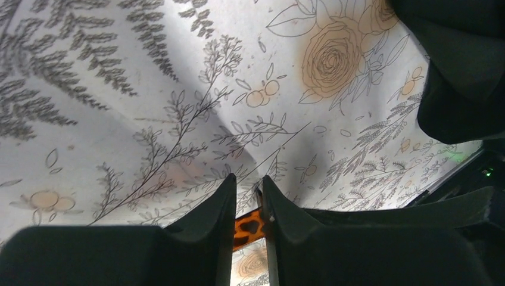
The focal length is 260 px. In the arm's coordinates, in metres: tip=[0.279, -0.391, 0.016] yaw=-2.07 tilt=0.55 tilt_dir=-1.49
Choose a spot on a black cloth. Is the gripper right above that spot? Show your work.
Black cloth: at (457, 27)
Where the gripper would land: (245, 171)
Offset right in the image ≈ 0.124 m
Offset up in the image ≈ 0.076 m
Image right, in the arm's axes = (cos(yaw), sin(yaw)) = (cos(-2.07), sin(-2.07)) = (-0.479, -0.878)
Image up, in the arm's axes = (-sin(yaw), cos(yaw)) = (0.878, -0.479)
Move = offset right × image right + offset up × image up = 0.124 × (-0.479, -0.878) + 0.076 × (0.878, -0.479) = (0.007, -0.145) m
New position = tip + move = (0.279, -0.391) + (0.007, -0.145) = (0.286, -0.536) m
Distance to move = √(0.007² + (-0.145)²) = 0.145 m
Lined up (within 0.02 m)? 0.145 ≥ 0.02, so no
